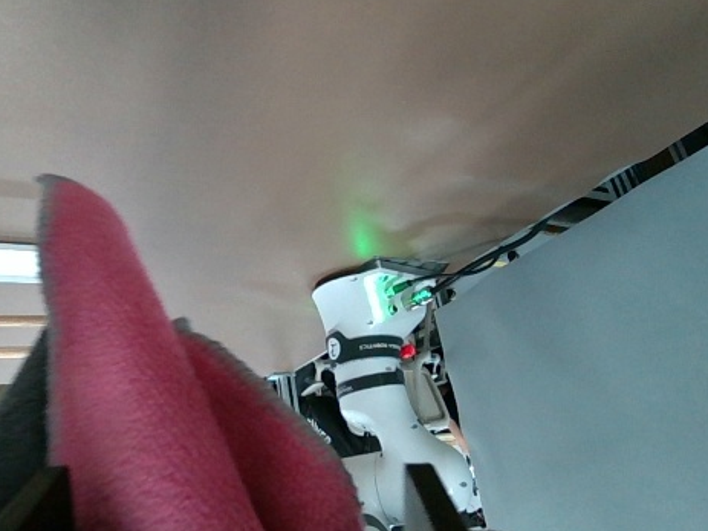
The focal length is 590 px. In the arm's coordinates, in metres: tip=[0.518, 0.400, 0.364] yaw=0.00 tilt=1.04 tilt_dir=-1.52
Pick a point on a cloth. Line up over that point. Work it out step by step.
Cloth: pixel (182, 456)
Spot straight below the gripper: (240, 473)
Offset right in the image ~ -0.013 m
Offset up in the image ~ 0.017 m
Image right, in the arm's axes = (cos(yaw), sin(yaw)) = (cos(0.00), sin(0.00)) = (1.000, 0.000)
Image up, in the arm's axes = (-sin(yaw), cos(yaw)) = (0.000, 1.000)
Move = offset right * image right + offset up * image up = -0.013 * (1.000, 0.000) + 0.017 * (0.000, 1.000) = (-0.013, 0.017) m
New position = tip + move = (0.518, 0.400) + (-0.013, 0.017) = (0.505, 0.417) m
Length of the move = sqrt((-0.013)**2 + 0.017**2) = 0.021 m
Already lined up (within 0.02 m)? 0.021 >= 0.02, so no
